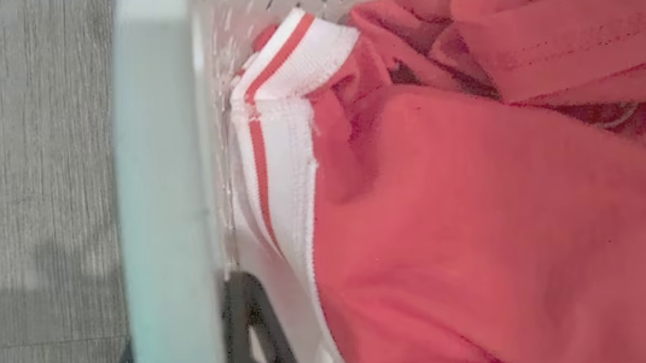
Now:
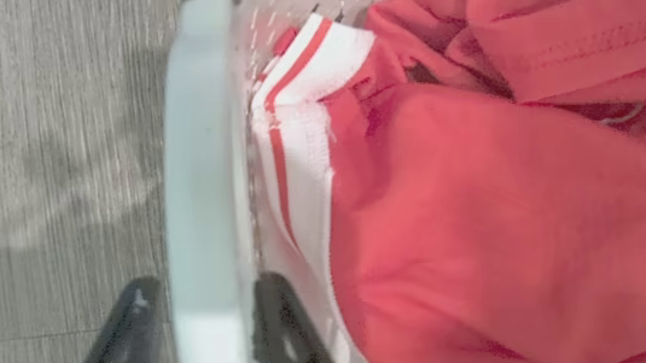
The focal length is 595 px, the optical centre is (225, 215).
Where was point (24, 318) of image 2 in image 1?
[31, 330]
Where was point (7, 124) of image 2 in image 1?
[27, 184]
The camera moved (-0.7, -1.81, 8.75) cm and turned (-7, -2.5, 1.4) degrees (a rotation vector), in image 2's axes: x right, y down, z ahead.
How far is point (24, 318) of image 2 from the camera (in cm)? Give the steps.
Match in image 1: (31, 330)
Lens distortion: small
Corrected for the turn = (31, 330) rotated by (7, 2.5, -1.4) degrees = (64, 259)
Shift in y = 259 - 318 = -59 px
Pixels from centre = 259 - 215 = 44 px
Depth = (focal length * move down - pixels from centre * move ahead) / shift = (595 * (-1.81) - 44 * 8.75) / (-59) = (-1076.95 - 385) / (-59) = -1461.95 / (-59) = 24.8 cm
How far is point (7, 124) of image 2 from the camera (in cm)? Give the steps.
Match in image 1: (27, 184)
Lens distortion: small
Corrected for the turn = (27, 184) rotated by (7, 2.5, -1.4) degrees = (51, 116)
Shift in x = 51 - 7 = 44 px
Pixels from centre = 51 - 225 = -174 px
Depth = (focal length * move right - pixels from centre * move ahead) / shift = (595 * (-0.7) - (-174) * 8.75) / 44 = (-416.5 - (-1522.5)) / 44 = 1106 / 44 = 25.1 cm
